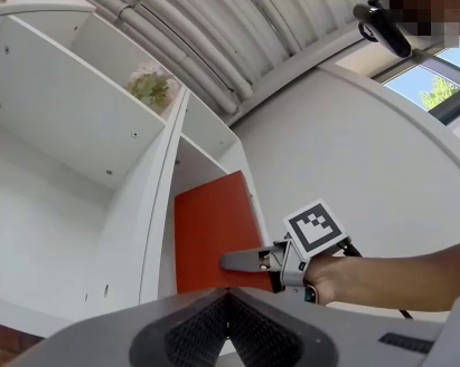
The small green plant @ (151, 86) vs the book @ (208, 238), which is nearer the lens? the book
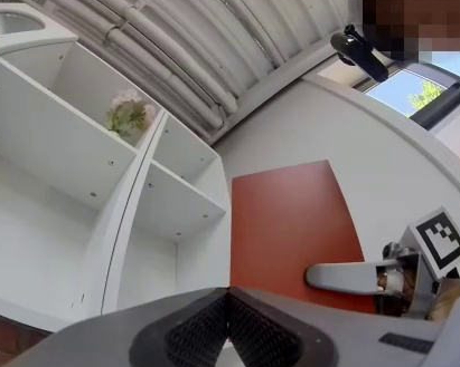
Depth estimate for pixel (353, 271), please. 135 mm
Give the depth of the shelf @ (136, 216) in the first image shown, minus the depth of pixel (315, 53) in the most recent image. -1018 mm
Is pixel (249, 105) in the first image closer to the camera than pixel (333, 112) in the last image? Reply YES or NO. NO
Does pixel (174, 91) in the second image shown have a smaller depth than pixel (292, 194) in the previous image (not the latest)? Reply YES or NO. NO
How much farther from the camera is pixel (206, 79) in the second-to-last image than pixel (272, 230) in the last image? 833 mm
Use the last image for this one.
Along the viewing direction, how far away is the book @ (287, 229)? 216 mm
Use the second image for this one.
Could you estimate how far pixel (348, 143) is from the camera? 761 mm
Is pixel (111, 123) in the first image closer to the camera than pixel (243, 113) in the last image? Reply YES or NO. YES
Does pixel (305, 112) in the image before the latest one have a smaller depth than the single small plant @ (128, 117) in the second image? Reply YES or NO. NO
